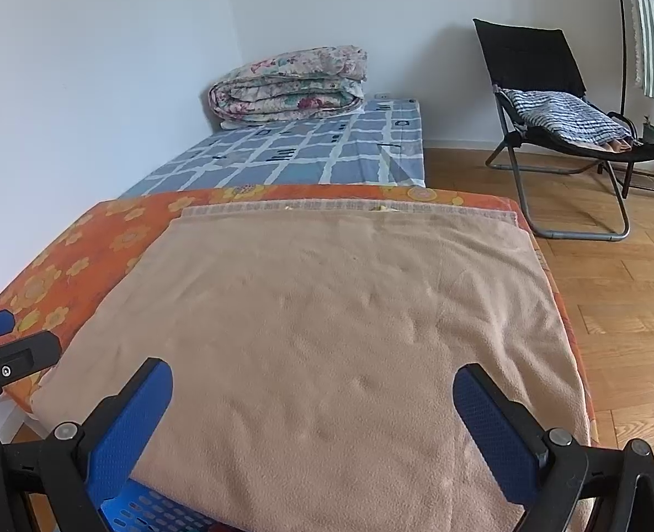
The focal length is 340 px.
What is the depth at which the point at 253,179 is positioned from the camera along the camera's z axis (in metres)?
0.901

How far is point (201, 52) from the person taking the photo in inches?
53.67

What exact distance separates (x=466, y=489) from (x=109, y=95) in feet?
4.471

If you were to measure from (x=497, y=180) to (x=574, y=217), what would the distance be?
41.9 centimetres

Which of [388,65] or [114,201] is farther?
[388,65]

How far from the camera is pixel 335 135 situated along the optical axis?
3.812 feet

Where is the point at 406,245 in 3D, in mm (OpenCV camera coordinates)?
(118, -30, 495)

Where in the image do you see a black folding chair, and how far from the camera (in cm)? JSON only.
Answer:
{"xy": [531, 58], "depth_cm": 118.5}

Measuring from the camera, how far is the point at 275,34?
162.7 cm

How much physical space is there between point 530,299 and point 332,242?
11.88 inches

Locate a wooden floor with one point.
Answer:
(649, 298)

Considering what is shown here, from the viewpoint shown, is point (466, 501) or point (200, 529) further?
point (200, 529)

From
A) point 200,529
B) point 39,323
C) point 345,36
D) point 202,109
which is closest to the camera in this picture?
point 200,529

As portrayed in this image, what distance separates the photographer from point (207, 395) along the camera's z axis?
326 millimetres

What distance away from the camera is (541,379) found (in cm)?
28.4

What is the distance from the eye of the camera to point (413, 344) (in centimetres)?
35.6

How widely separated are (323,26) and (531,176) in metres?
1.369

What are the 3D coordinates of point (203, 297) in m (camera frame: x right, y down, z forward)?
(-0.172, 0.044, 0.451)

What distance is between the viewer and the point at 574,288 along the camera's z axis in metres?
0.831
